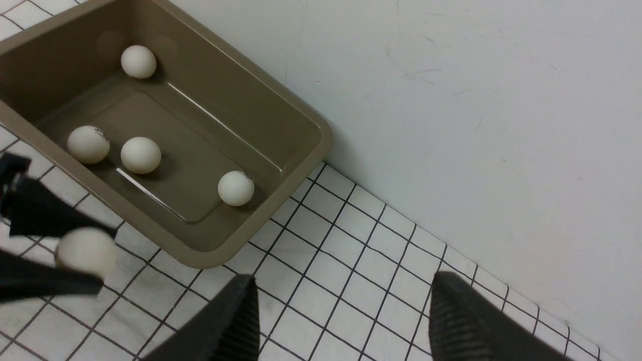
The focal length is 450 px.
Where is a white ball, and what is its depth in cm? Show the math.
Location: (137, 58)
Edges: (138, 45), (138, 78)
Span in pixels = 78 - 45 = 33 px
True span ≈ 3.9 cm
Distance from the camera = focal length × true span / span in pixels = 450 × 3.9 / 33 = 53.2 cm
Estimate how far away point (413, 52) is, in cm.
43.3
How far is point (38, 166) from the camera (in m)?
0.48
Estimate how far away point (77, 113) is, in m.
0.52
